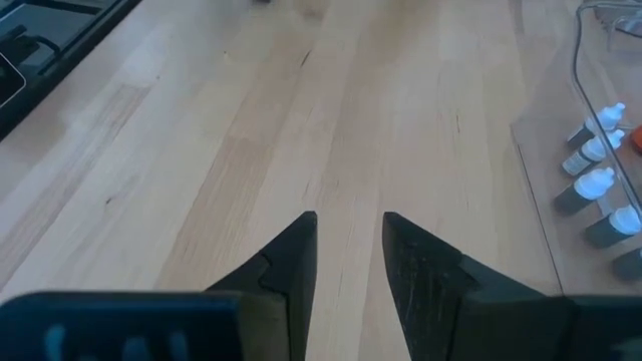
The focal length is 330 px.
What would you say the width of the small bottle at (592, 186) is? No need to be exact.
0.02 meters
Need depth of the small bottle at (592, 186) from the camera. No need to be exact.
0.23 meters
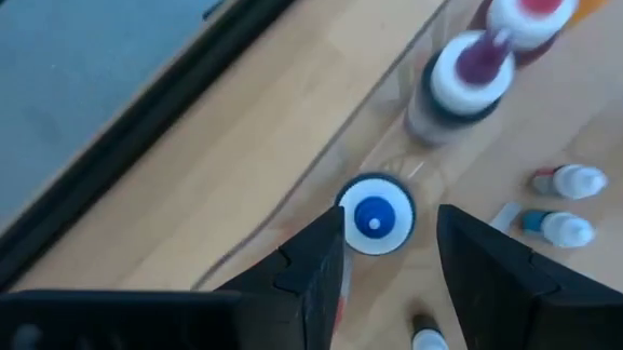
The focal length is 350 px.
What would you say the width of the white cap at (581, 182) is? No need to be exact.
0.02 meters
Need depth of the white cap at (581, 182) from the camera. No need to be exact.
0.19 meters
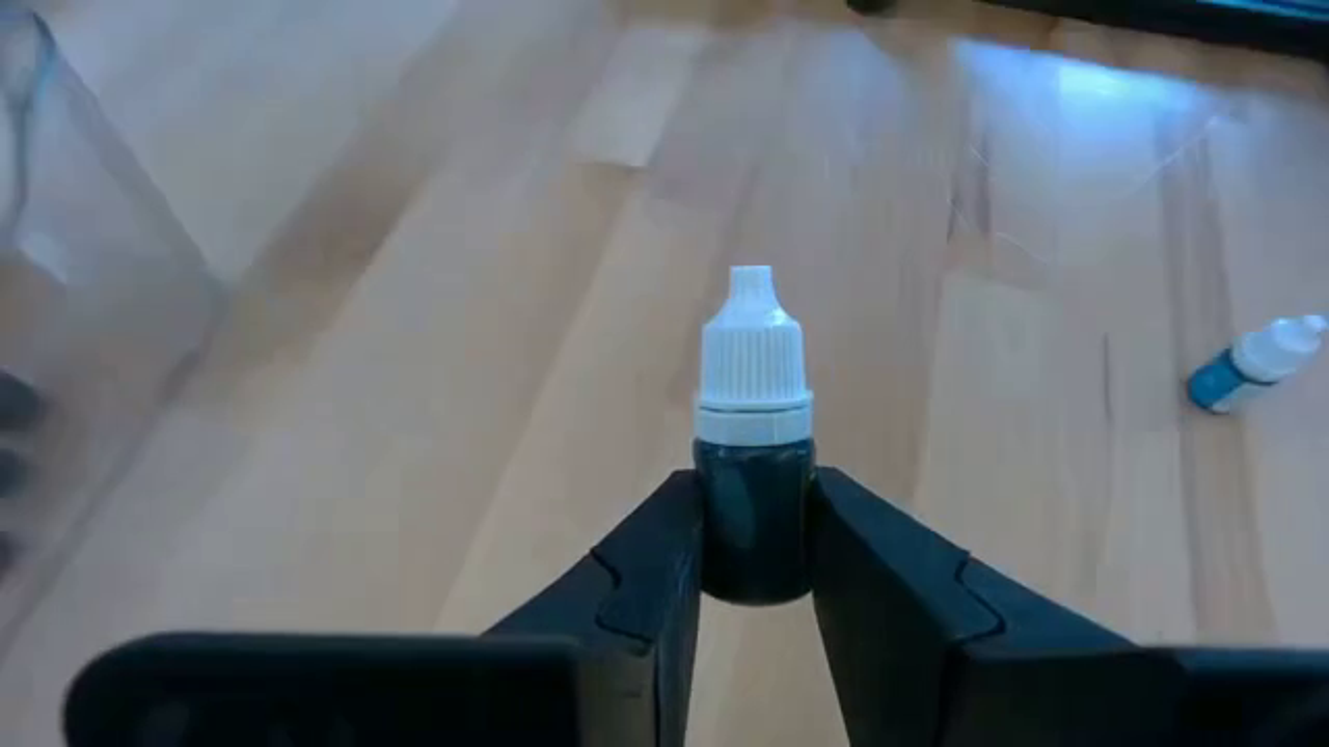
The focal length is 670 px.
Need depth of the white cap at (754, 395) from the camera. No need to be exact.
0.10 meters
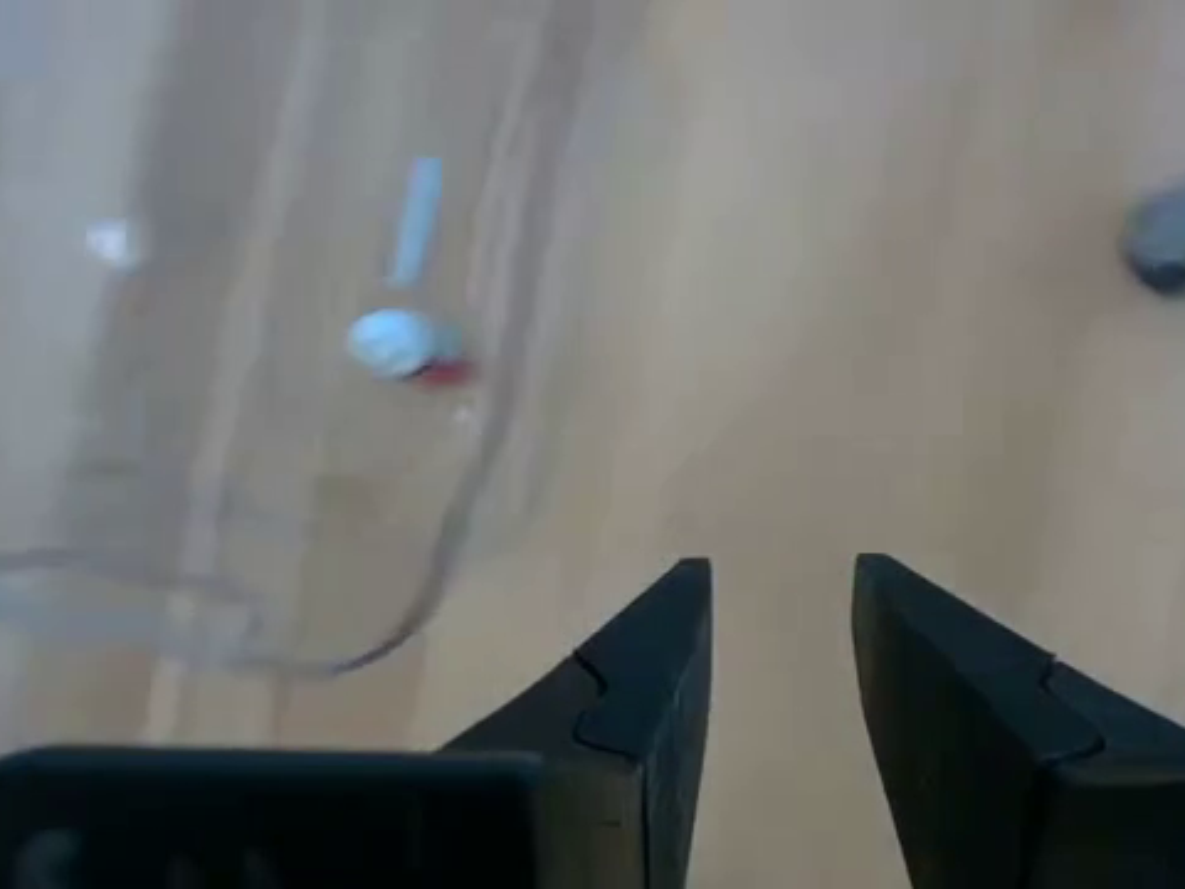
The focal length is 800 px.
Need depth of the white cap at (396, 337) from the camera. No need to be exact.
0.24 meters
